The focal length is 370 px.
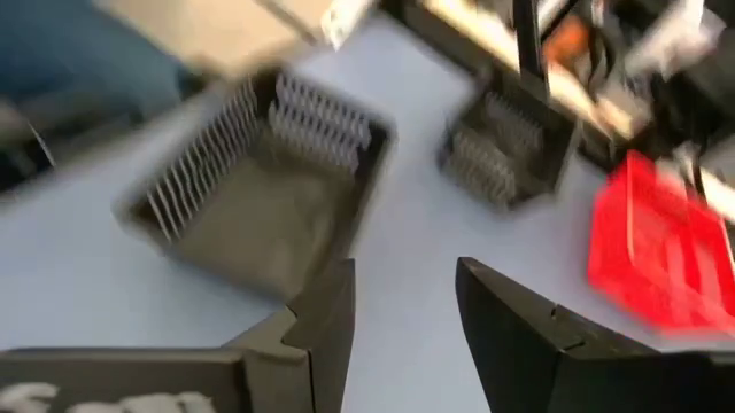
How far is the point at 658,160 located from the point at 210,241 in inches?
19.02

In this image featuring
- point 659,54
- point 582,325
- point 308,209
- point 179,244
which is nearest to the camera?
point 582,325

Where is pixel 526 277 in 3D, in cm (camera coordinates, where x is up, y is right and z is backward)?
(-5.6, 13.6, -31.8)

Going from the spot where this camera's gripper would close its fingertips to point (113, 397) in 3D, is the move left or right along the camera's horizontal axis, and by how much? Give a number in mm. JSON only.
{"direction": "left", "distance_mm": 36}

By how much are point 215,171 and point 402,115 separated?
20.2 cm

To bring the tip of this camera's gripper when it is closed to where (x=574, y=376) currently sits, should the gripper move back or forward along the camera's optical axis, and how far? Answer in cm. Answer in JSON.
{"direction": "back", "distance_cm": 5.5}

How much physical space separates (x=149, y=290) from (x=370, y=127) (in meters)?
0.183

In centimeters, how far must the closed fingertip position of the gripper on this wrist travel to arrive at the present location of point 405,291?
16.9

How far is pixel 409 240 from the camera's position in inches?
11.76

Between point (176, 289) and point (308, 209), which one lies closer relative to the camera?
point (176, 289)

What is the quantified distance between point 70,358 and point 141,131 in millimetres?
283

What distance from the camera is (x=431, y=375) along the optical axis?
24.4cm

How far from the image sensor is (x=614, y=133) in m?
0.466

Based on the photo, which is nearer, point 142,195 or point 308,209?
point 142,195

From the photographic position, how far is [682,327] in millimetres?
321

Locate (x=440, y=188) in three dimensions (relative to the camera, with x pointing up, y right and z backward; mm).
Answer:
(21, 66, -343)

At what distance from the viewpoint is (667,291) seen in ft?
0.995

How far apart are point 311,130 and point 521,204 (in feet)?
0.658

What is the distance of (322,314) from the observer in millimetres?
69

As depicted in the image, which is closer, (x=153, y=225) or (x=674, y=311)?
(x=153, y=225)

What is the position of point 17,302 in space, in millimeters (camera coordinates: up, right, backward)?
(-48, -185, -194)

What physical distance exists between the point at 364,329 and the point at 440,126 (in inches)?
9.25

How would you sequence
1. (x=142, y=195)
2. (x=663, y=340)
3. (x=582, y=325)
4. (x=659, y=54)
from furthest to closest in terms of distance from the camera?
(x=659, y=54) → (x=663, y=340) → (x=142, y=195) → (x=582, y=325)

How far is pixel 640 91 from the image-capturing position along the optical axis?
0.434 meters

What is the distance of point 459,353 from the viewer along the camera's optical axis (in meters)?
0.259

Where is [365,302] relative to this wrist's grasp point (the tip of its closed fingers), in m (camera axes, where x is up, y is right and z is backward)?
(-0.045, -0.012, -0.149)

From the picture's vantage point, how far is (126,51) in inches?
11.82
